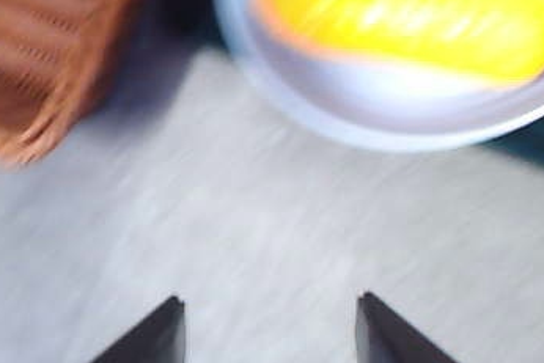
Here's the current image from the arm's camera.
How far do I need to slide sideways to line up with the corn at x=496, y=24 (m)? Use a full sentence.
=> Taken left-right from the claw, the corn at x=496, y=24 is located 0.089 m right.
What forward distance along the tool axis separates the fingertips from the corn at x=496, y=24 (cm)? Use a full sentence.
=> Only counting the approach direction, the corn at x=496, y=24 is forward of the fingertip plane by 17.5 cm.
